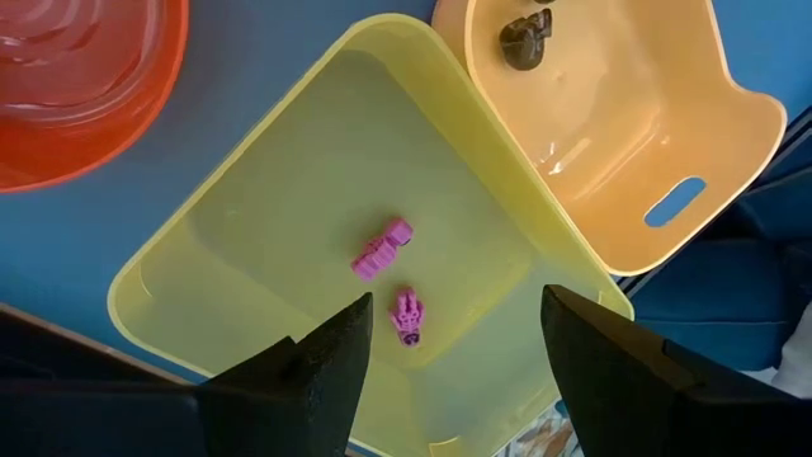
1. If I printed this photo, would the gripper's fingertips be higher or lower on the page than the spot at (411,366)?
higher
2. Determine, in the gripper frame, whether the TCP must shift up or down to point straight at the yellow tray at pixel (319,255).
down
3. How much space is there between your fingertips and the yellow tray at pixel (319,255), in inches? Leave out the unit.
4.3
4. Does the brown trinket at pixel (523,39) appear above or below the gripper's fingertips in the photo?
above
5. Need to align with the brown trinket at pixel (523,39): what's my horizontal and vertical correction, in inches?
1.5 right, 2.9 up
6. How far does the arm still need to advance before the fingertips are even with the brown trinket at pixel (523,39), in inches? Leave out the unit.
3.6
